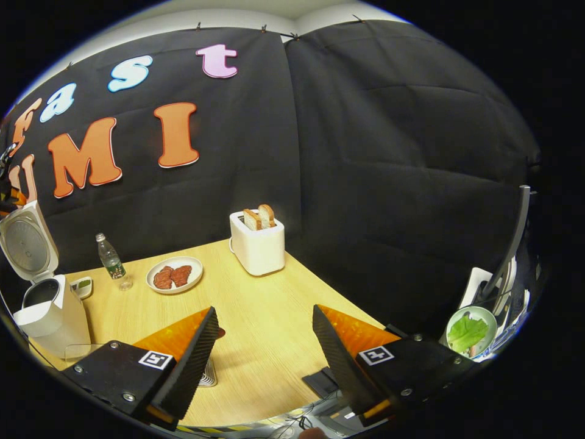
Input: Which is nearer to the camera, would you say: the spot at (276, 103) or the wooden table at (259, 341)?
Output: wooden table at (259, 341)
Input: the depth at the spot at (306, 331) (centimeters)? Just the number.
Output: 34.6
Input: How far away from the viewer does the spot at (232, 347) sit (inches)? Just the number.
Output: 11.7
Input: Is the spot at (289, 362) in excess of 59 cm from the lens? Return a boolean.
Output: False
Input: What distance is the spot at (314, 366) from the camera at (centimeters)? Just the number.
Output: 25.7
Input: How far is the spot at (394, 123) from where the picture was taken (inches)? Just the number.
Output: 20.9
